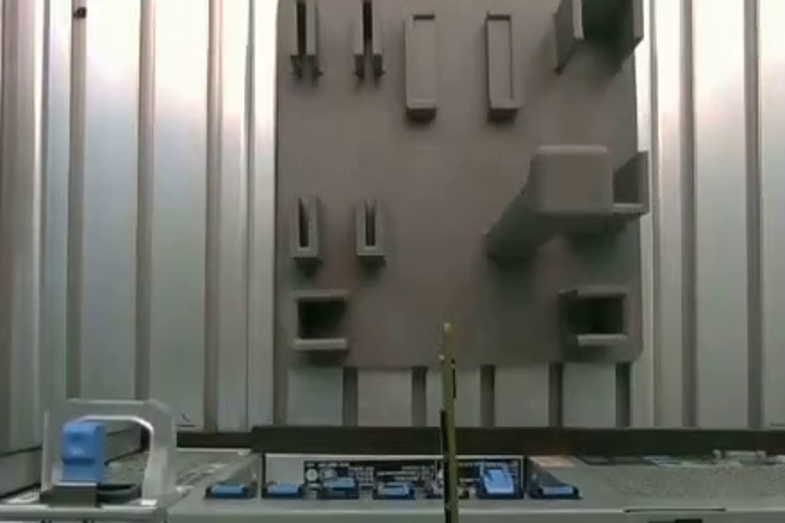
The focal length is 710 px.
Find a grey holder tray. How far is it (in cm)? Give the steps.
Location: (464, 181)
Endpoints: (277, 180), (646, 169)
Apparent size = sqrt((646 - 277)**2 + (180 - 169)**2) = 369 px
True size ~ 20.4 cm
Distance from the camera = focal length * true size / apparent size = 710 * 20.4 / 369 = 39.3 cm
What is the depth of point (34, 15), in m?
0.407
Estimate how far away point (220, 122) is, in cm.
40.9
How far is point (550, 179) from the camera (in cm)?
26.8
